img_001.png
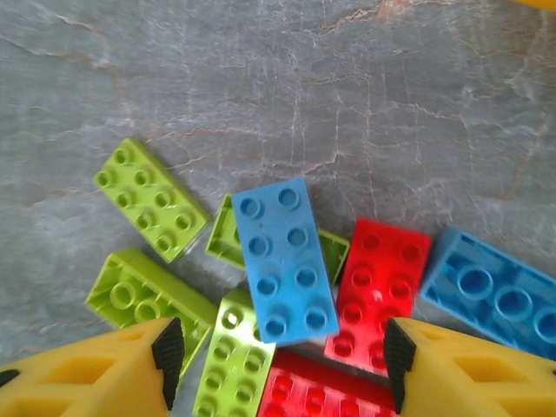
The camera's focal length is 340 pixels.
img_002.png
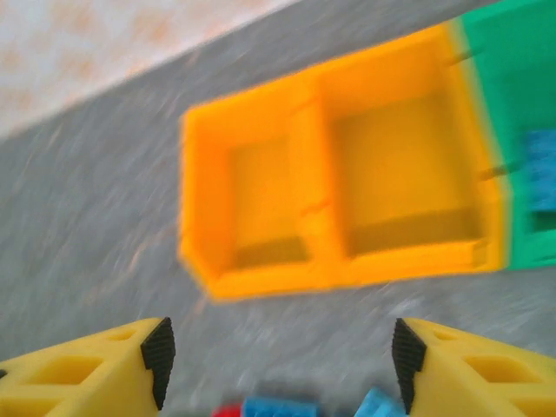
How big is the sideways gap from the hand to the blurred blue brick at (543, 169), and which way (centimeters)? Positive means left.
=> -19.1
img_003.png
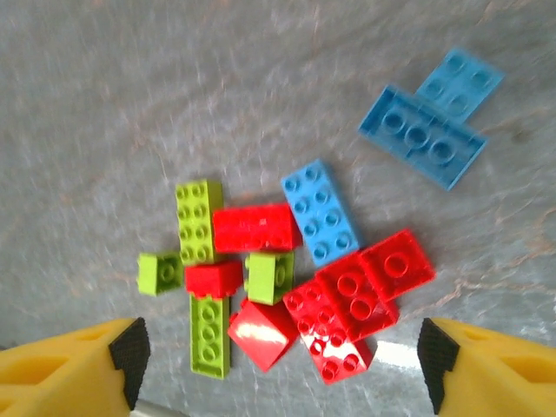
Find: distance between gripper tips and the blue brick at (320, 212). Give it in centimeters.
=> 13.2
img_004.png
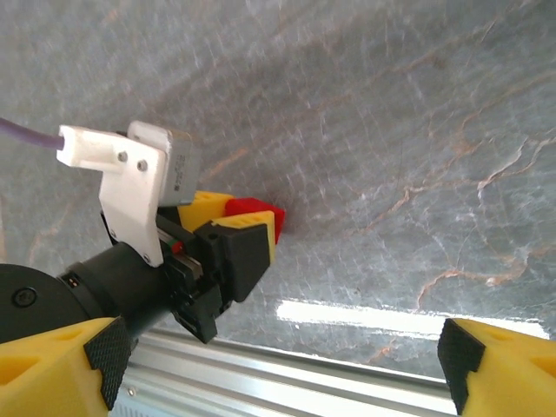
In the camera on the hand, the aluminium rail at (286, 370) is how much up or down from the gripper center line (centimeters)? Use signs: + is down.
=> +20.5
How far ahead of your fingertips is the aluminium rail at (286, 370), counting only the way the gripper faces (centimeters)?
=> 14.9
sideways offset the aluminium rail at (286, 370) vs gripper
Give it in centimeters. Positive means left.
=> -0.4
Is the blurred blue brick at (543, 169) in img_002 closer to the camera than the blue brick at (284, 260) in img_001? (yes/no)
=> No
